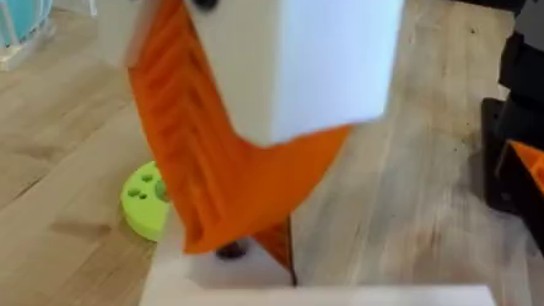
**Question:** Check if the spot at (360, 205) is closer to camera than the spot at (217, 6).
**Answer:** no

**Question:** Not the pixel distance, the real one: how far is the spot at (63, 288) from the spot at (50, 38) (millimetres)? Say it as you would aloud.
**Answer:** four hundred eight millimetres

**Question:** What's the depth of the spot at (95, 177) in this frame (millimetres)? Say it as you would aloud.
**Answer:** four hundred three millimetres

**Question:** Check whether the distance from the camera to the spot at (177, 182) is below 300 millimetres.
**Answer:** yes

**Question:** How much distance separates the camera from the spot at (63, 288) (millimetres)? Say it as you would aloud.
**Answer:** three hundred seventeen millimetres

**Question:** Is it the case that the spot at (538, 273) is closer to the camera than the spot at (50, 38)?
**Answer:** yes

